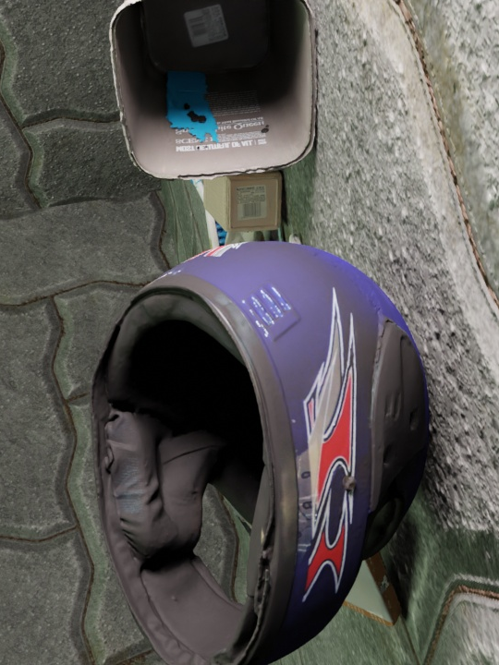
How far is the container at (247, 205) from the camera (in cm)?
114.1
